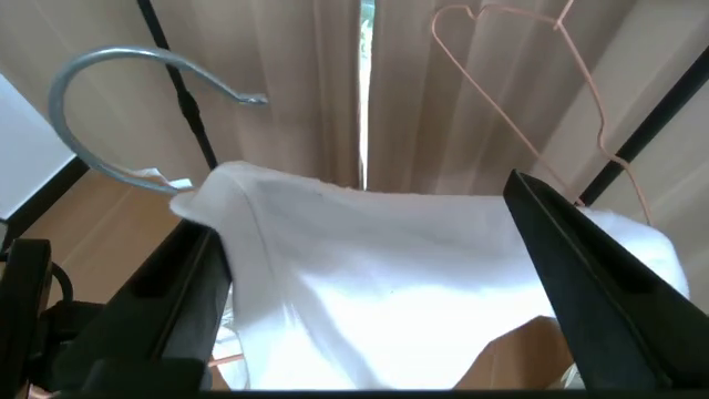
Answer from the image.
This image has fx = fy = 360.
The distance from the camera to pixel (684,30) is 47.0 cm.
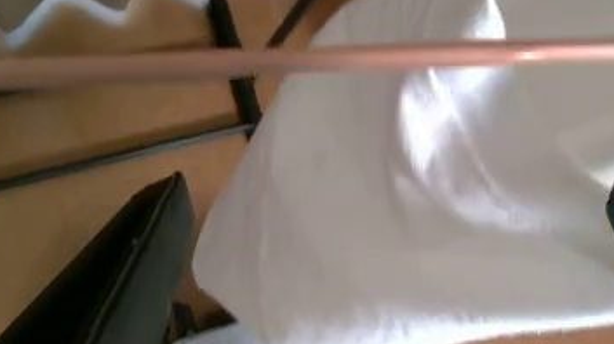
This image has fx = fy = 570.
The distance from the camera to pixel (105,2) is 111.6 cm.
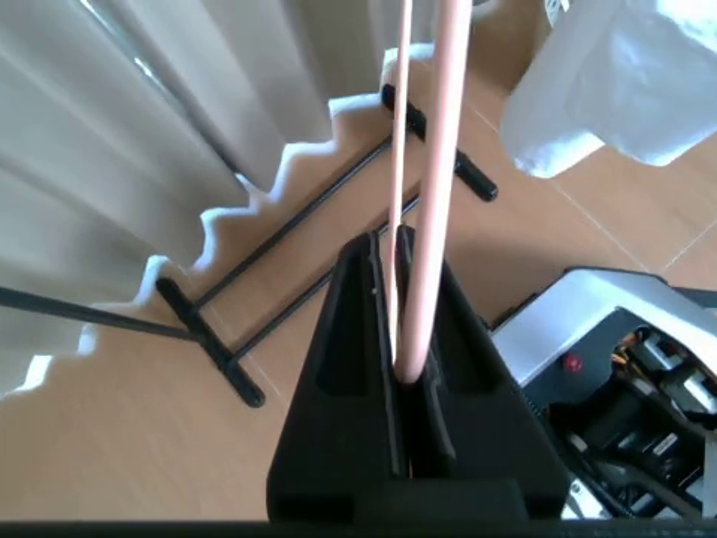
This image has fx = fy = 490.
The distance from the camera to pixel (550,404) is 85.3 cm.
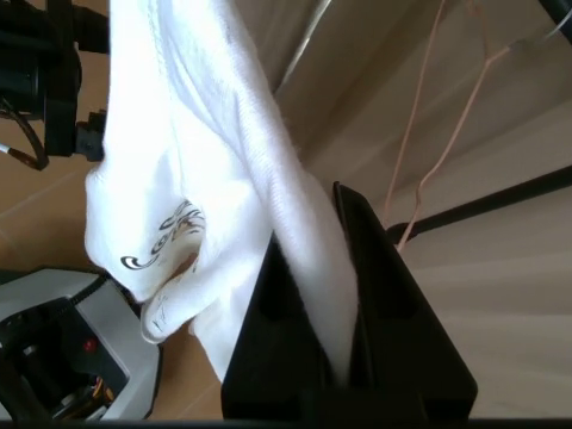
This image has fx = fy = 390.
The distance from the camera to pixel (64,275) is 92.1 cm.
